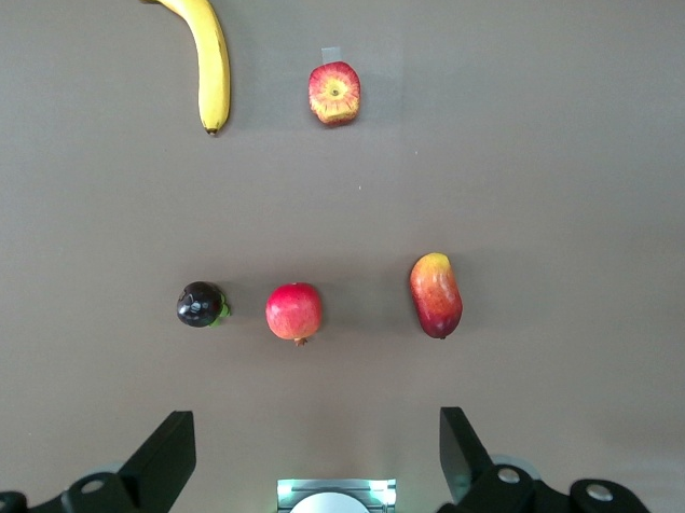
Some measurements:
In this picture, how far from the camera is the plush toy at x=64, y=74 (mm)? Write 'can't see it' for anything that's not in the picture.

can't see it

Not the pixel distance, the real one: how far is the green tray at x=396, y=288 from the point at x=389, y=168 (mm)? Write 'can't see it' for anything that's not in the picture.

can't see it

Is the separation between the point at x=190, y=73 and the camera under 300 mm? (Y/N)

N

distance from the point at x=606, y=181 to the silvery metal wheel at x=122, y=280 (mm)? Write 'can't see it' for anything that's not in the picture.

can't see it

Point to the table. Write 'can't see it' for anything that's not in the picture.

x=313, y=452

